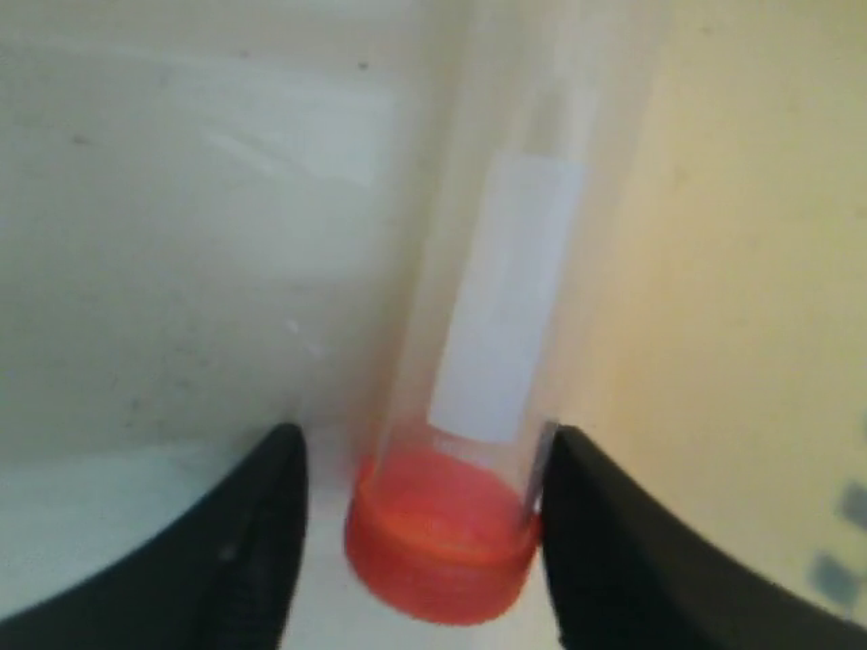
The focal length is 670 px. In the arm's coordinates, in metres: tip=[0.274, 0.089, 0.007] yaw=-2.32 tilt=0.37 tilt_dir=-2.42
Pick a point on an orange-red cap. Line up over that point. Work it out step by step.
Orange-red cap: at (440, 555)
Spot straight below the gripper: (428, 474)
Error right in the image: about -0.007 m
Error up in the image: about 0.002 m
Image right, in the arm's axes = (cos(yaw), sin(yaw)) = (cos(-2.32), sin(-2.32)) = (-0.681, -0.732)
Image up, in the arm's axes = (-sin(yaw), cos(yaw)) = (0.732, -0.681)
Move = error right * image right + error up * image up = -0.007 * (-0.681, -0.732) + 0.002 * (0.732, -0.681) = (0.006, 0.004) m
New position = tip + move = (0.274, 0.089) + (0.006, 0.004) = (0.280, 0.093) m
Length of the move = sqrt(0.006^2 + 0.004^2) = 0.007 m
Lined up before the move (within 0.02 m)? 0.007 < 0.02, so yes
